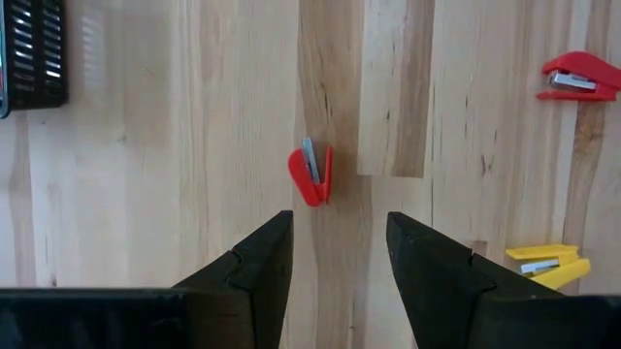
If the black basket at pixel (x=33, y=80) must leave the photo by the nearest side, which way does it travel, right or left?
Left
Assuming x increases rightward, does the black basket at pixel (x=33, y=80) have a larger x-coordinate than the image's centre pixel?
No
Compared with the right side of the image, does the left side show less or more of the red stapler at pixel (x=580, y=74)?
Less
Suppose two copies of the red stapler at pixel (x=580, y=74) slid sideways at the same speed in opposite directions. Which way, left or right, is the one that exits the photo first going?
Right
